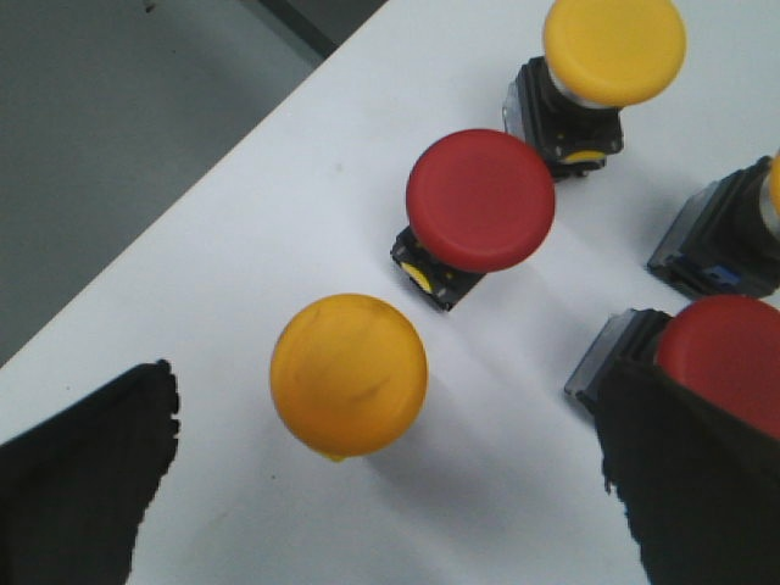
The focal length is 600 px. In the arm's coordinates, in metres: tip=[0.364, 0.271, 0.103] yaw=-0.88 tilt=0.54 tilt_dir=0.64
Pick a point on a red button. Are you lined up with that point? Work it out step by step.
Red button: pixel (480, 191)
Going straight down, the gripper lands at: (382, 427)
Error right in the image ≈ 0.024 m
Error up in the image ≈ 0.058 m
Image right, in the arm's axes = (cos(yaw), sin(yaw)) = (cos(-0.88), sin(-0.88)) = (0.637, -0.771)
Image up, in the arm's axes = (-sin(yaw), cos(yaw)) = (0.771, 0.637)
Move = error right · image right + error up · image up = 0.024 · (0.637, -0.771) + 0.058 · (0.771, 0.637) = (0.060, 0.018) m
New position = tip + move = (0.364, 0.271) + (0.060, 0.018) = (0.424, 0.289) m
Length of the move = √(0.060² + 0.018²) = 0.063 m
Lined up (within 0.02 m)? 0.063 ≥ 0.02, so no
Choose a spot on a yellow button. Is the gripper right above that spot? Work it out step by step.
Yellow button: pixel (616, 51)
Going straight down, the gripper lands at: (382, 427)
Error right in the image ≈ 0.059 m
Error up in the image ≈ 0.098 m
Image right, in the arm's axes = (cos(yaw), sin(yaw)) = (cos(-0.88), sin(-0.88)) = (0.637, -0.771)
Image up, in the arm's axes = (-sin(yaw), cos(yaw)) = (0.771, 0.637)
Move = error right · image right + error up · image up = 0.059 · (0.637, -0.771) + 0.098 · (0.771, 0.637) = (0.113, 0.017) m
New position = tip + move = (0.364, 0.271) + (0.113, 0.017) = (0.477, 0.288) m
Length of the move = √(0.113² + 0.017²) = 0.114 m
Lined up (within 0.02 m)? 0.114 ≥ 0.02, so no
